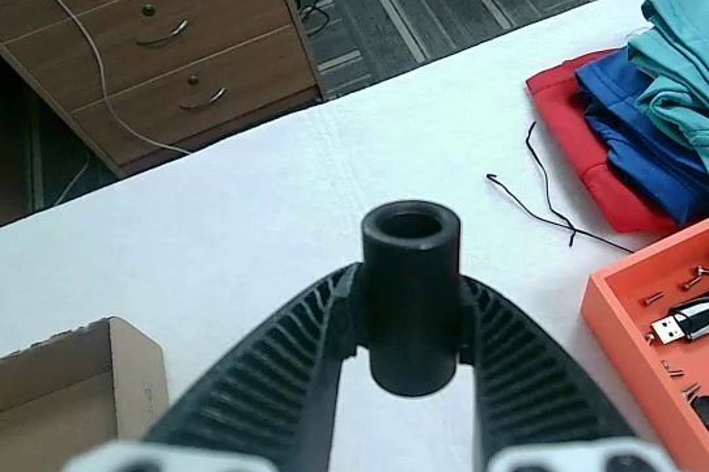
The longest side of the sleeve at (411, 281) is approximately five centimetres.
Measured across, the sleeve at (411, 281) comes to two centimetres.
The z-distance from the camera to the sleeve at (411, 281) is twelve centimetres.
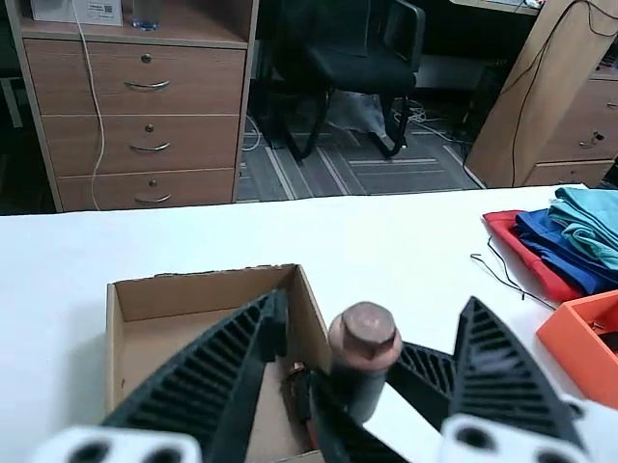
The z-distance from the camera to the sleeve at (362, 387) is thirteen centimetres.
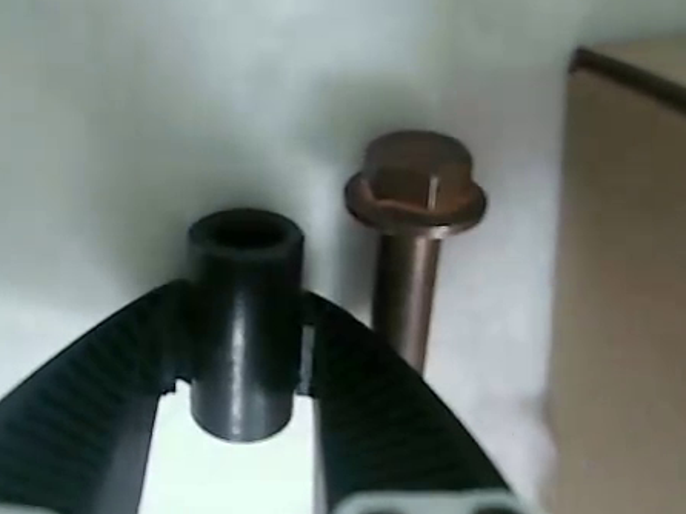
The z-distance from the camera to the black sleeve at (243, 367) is twelve centimetres.
